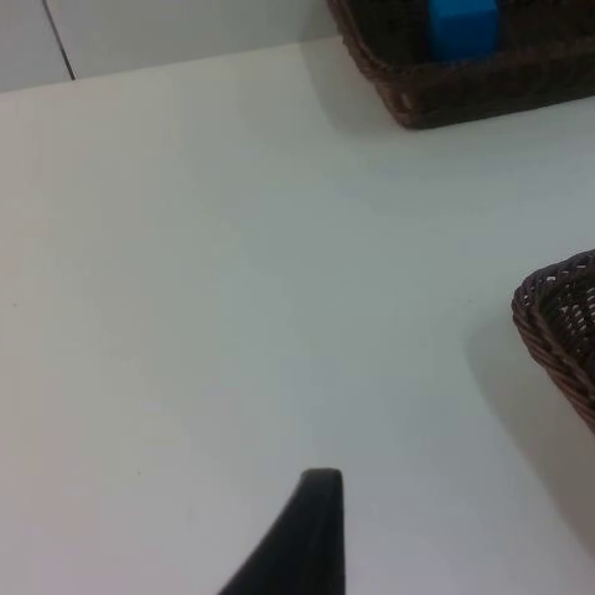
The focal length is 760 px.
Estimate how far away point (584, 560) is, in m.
0.41
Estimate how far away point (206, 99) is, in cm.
69.3
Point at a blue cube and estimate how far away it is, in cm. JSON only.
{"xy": [462, 25], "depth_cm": 63.9}
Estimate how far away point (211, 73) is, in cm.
72.0
